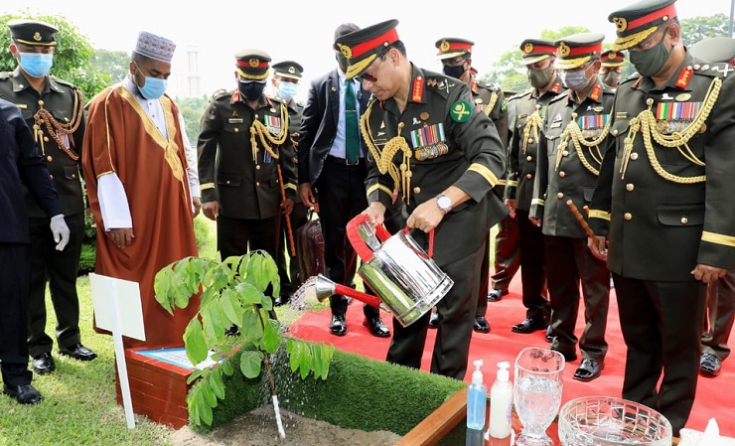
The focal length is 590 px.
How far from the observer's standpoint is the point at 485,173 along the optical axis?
2.24m

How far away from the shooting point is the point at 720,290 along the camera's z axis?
11.1 feet

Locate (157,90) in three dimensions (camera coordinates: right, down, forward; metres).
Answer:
(-1.08, -0.68, 3.04)

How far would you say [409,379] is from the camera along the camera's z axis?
84.0 inches

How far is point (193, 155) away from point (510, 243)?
2.42 m

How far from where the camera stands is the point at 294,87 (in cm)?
561

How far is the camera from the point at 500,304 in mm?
4559

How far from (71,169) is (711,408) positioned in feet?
11.9

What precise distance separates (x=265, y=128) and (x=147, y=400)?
199 centimetres

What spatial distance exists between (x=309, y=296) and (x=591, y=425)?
1073 millimetres

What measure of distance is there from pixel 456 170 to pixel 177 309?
170 centimetres

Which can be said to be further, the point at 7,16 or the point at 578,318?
the point at 7,16

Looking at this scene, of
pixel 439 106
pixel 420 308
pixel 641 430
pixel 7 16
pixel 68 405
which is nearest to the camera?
pixel 641 430

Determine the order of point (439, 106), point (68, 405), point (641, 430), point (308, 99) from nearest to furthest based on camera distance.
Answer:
point (641, 430), point (439, 106), point (68, 405), point (308, 99)

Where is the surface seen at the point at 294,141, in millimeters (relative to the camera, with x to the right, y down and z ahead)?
(-572, -638, 4625)

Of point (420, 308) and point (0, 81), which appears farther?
point (0, 81)

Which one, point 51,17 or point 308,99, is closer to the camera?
point 308,99

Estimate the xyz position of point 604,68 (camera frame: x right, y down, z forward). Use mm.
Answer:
(1905, -1246, 4750)

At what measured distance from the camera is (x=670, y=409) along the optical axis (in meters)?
2.35

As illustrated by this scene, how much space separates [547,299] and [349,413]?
231cm

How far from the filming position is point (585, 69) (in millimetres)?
3133

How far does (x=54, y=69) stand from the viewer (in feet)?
16.7

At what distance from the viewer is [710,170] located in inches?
81.8
